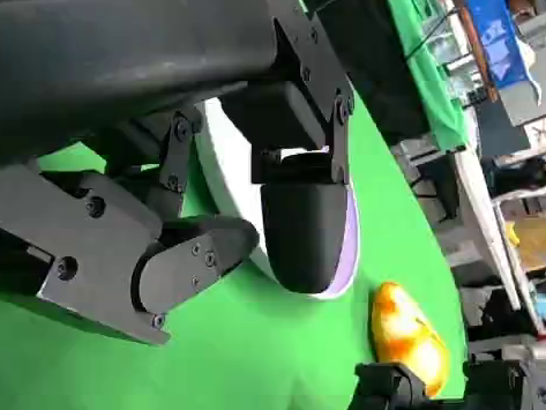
| pixel (36, 357) camera range (millimeters) | 150 |
| the blue board at pixel (499, 36) depth (millimeters) | 984 |
| pixel (399, 253) camera distance (millimeters) | 572 |
| pixel (97, 384) range from camera (millimeters) | 166 |
| less depth (pixel (233, 14) vs pixel (379, 17)) | pixel (233, 14) |
| pixel (443, 125) distance from viewpoint (millimeters) | 1015 |
